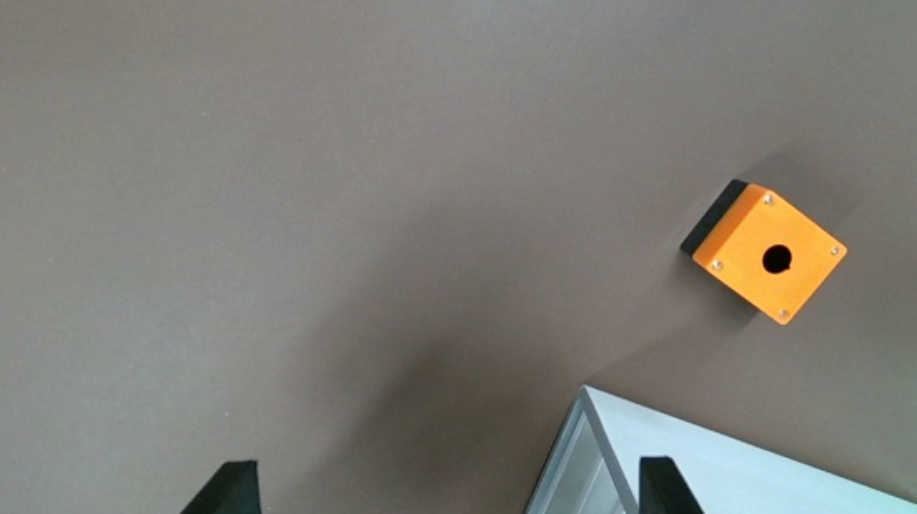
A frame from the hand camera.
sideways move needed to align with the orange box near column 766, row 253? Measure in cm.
21.4 cm right.

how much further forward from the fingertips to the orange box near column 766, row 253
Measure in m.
Approx. 0.305 m.

